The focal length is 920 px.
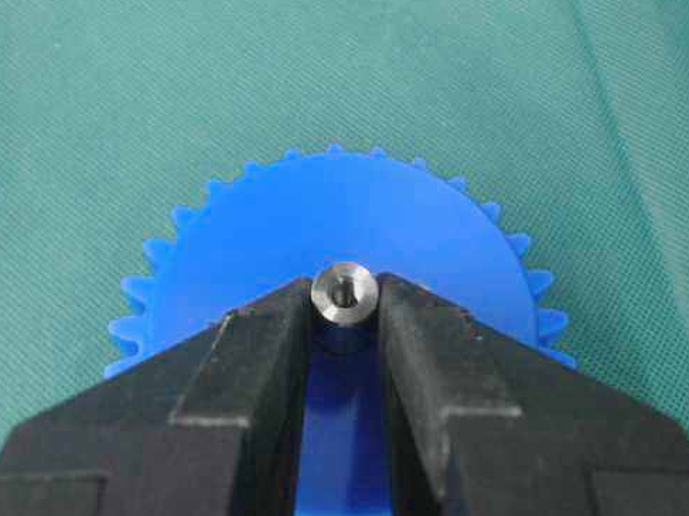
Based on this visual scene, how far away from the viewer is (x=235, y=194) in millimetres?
172

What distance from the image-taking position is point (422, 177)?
173 mm

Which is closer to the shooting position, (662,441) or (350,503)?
(662,441)

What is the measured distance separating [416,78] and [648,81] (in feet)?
0.200

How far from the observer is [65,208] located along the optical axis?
0.225 metres

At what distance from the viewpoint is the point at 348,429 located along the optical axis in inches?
6.41

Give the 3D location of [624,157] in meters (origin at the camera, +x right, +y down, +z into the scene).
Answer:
(0.071, -0.025, 0.233)

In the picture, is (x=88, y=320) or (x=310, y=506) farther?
(x=88, y=320)

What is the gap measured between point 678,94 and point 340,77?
0.088 meters

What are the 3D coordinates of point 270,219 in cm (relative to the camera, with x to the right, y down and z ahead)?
(-1.4, -0.7, 16.9)

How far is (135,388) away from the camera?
9.6cm

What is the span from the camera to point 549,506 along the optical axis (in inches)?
2.99

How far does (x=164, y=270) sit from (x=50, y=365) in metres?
0.061

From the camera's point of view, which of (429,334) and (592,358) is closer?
(429,334)

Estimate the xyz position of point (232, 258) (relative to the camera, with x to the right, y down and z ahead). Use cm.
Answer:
(-2.0, 0.0, 16.5)

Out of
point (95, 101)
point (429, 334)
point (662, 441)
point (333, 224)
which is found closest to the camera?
point (662, 441)

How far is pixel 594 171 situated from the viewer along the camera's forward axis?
0.759 feet

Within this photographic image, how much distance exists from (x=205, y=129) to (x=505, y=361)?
0.476ft

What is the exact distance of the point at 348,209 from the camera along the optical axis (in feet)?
0.557

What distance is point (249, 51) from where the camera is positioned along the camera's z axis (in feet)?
0.796

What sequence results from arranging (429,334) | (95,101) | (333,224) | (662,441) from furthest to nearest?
(95,101), (333,224), (429,334), (662,441)

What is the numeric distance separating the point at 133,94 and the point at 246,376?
15.3 centimetres
